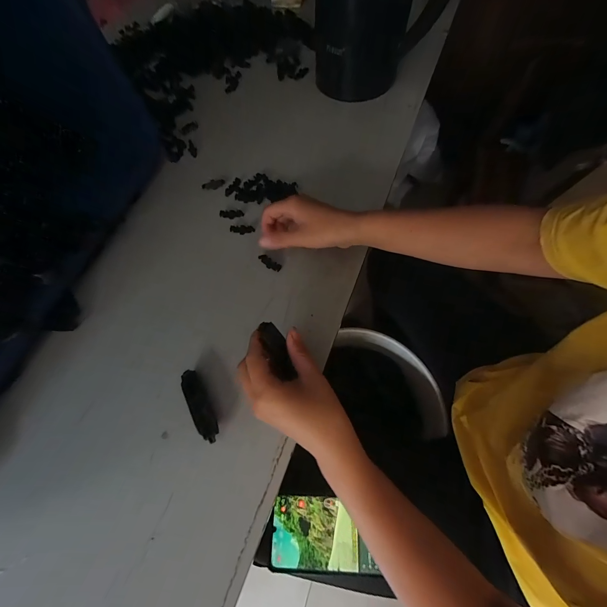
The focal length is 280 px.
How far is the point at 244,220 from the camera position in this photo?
42.1 centimetres

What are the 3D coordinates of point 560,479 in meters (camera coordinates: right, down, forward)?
(0.210, 0.144, 0.228)

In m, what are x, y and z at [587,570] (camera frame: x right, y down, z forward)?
(0.214, 0.201, 0.211)

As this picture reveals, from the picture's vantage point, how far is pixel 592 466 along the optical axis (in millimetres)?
217

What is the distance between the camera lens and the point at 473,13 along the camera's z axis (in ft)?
2.012

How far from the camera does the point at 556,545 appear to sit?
240mm

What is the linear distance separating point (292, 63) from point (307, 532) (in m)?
0.815

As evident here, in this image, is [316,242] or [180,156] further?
[180,156]

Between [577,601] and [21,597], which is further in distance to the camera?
[21,597]

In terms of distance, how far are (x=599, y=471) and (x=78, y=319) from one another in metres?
0.549

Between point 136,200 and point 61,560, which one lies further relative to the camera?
point 136,200

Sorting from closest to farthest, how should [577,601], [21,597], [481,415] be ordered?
[577,601] → [21,597] → [481,415]

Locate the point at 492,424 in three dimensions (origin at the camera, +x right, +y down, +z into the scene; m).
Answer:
(0.254, 0.163, 0.375)

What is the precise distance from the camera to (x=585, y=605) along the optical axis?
0.196 metres

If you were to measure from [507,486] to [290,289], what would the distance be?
1.122 ft

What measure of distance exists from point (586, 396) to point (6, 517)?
0.555 meters

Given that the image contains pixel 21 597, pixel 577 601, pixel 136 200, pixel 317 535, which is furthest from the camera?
pixel 136 200

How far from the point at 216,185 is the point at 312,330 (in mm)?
288

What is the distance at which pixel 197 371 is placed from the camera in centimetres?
32.1

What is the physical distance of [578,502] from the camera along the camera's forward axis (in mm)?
210

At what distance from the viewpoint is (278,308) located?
359 mm

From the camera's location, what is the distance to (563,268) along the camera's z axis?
0.268 metres

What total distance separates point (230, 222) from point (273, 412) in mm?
297
